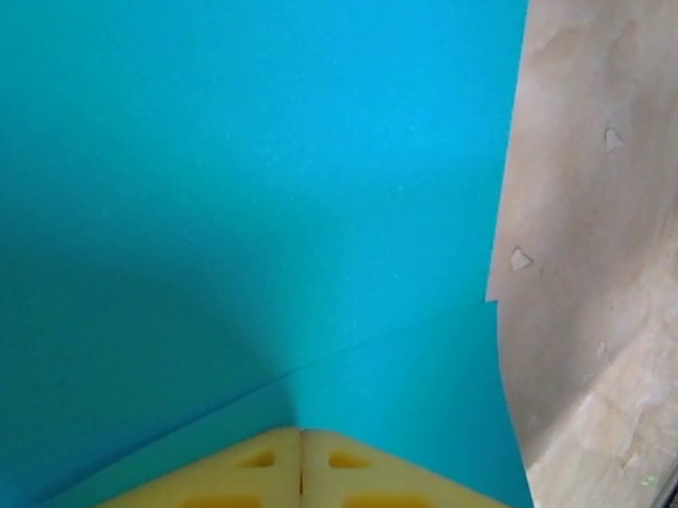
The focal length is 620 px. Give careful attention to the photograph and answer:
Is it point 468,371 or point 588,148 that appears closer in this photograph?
point 468,371

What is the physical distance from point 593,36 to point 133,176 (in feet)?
0.392

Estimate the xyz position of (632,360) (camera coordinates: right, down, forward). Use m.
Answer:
(0.109, 0.040, 0.237)

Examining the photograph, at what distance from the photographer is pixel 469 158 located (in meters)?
0.117

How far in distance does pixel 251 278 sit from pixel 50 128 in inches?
1.33

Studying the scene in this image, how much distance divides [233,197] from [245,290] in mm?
13

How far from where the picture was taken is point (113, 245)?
6.6cm

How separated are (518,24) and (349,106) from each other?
4.8cm

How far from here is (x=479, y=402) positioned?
0.137 metres

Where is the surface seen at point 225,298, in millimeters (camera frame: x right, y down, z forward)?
(-15, 6, 80)

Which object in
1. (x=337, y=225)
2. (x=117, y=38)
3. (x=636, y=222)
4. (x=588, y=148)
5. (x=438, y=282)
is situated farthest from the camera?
(x=636, y=222)

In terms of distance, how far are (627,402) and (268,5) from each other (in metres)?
0.230

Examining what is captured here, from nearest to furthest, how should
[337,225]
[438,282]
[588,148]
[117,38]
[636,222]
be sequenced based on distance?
[117,38]
[337,225]
[438,282]
[588,148]
[636,222]

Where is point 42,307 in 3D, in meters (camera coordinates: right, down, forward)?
(-0.031, 0.006, 0.062)

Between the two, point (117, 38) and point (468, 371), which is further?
point (468, 371)

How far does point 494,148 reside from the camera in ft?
0.402

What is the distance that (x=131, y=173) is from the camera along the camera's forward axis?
0.217ft

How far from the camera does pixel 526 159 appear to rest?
0.132 metres

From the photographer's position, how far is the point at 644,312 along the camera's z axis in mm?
235

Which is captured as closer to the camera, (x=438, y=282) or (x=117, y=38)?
(x=117, y=38)

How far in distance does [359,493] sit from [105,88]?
0.054 m

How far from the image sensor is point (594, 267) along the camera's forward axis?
18.1cm

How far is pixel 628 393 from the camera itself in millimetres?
247
